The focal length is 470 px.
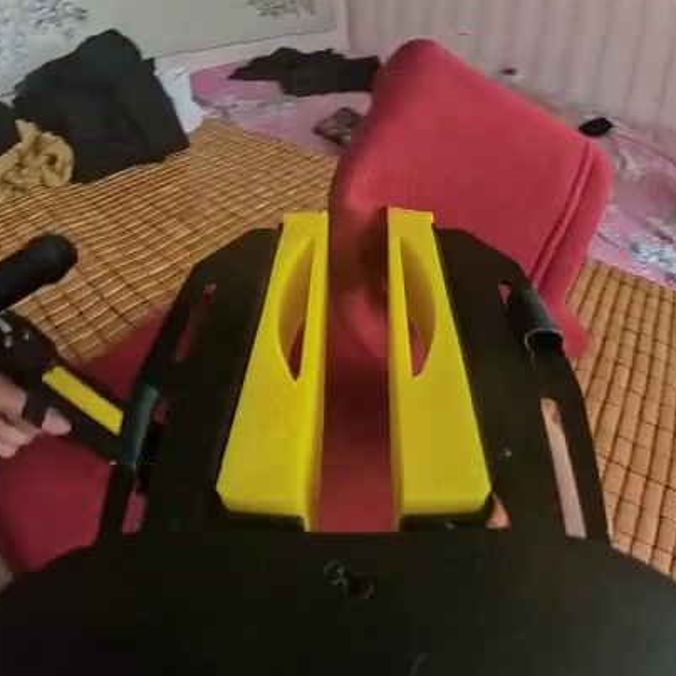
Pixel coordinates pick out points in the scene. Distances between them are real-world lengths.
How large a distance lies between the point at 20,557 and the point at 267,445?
41.2cm

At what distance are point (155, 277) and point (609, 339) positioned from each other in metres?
0.620

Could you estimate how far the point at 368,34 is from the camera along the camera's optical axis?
5.840 feet

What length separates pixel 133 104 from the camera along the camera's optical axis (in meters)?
0.852

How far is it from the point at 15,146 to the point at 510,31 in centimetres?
168.0

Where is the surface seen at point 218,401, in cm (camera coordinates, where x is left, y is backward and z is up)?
(1.9, -7.6, -1.1)

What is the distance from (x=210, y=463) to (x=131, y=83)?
3.414 feet

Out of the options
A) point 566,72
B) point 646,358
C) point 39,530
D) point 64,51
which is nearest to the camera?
point 39,530

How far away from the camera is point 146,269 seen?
63.2cm

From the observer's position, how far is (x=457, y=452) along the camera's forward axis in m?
0.069

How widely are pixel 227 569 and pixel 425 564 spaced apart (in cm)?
2.3

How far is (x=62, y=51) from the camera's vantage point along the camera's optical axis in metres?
0.986

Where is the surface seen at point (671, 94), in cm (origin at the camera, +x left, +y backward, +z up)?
(-118.7, -123.0, 77.6)

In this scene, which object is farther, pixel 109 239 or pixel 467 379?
pixel 109 239

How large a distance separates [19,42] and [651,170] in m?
1.707

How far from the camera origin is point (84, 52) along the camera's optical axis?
31.15 inches

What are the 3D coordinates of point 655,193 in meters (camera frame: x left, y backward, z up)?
(-0.732, -0.892, 0.291)

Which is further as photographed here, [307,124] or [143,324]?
[307,124]

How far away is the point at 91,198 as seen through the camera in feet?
2.525

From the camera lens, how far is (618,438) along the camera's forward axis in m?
0.456

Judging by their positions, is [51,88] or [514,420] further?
[51,88]

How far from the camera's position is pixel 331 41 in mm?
1741

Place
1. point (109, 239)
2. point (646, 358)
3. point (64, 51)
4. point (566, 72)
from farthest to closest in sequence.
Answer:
point (566, 72), point (64, 51), point (109, 239), point (646, 358)
